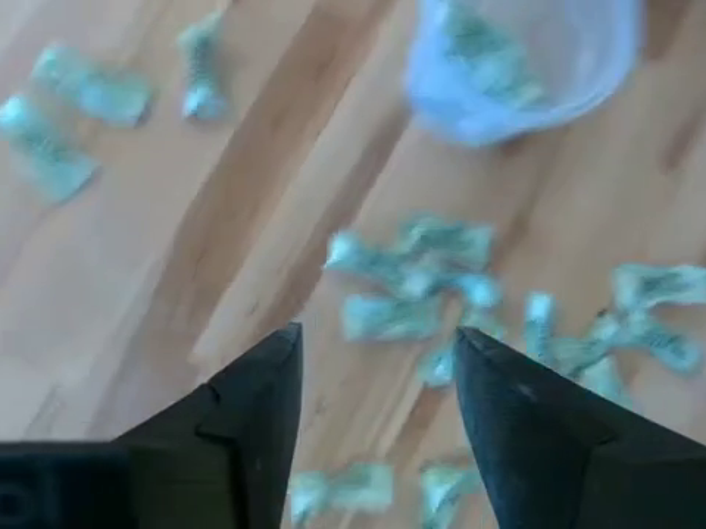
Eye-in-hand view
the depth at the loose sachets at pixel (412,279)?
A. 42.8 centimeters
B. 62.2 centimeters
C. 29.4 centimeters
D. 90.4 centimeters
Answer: C.
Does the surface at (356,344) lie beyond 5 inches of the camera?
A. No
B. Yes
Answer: B.
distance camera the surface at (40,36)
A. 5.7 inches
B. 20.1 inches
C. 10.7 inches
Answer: C.
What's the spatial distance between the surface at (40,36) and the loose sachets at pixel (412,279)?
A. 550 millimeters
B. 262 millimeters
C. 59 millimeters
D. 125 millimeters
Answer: B.
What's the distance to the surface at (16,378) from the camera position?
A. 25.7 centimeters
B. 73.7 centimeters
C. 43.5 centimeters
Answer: A.
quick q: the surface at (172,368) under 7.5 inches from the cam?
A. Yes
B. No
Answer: B.
